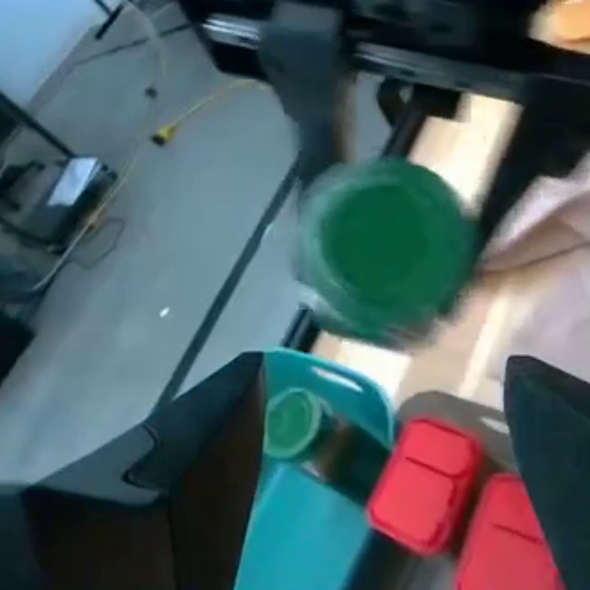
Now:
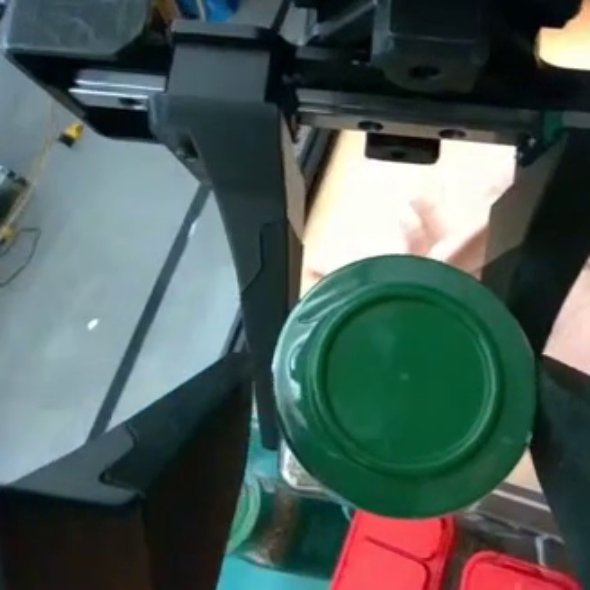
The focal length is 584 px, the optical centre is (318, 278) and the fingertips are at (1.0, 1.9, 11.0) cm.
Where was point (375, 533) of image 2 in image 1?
[413, 452]
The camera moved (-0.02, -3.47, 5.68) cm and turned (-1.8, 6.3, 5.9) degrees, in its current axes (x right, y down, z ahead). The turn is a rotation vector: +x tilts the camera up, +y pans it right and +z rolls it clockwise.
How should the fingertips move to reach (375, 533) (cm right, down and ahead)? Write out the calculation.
Match in image 1: (413, 452)
Lens distortion: small
Corrected for the turn = (413, 452) rotated by (1.8, -6.3, -5.9) degrees = (364, 423)
Parallax in y = 423 - 533 = -110 px
Pixels from centre = 423 - 278 = 145 px
Depth = (focal length × move down - pixels from centre × move ahead) / parallax = (584 × (-3.47) - 145 × 5.68) / (-110) = (-2026.48 - 823.6) / (-110) = -2850.08 / (-110) = 25.9 cm
Right of the camera = (x - centre x) × depth / focal length = (375 - 318) × 25.9 / 584 = 2.5 cm
Down from the camera = (y - centre y) × depth / focal length = (533 - 278) × 25.9 / 584 = 11.3 cm
From the fingertips = (right, down, depth) - fingertips = (2.5, 11.3, 25.9) - (1.0, 1.9, 11.0) = (1.5, 9.4, 14.9) cm
Between the fingers? no
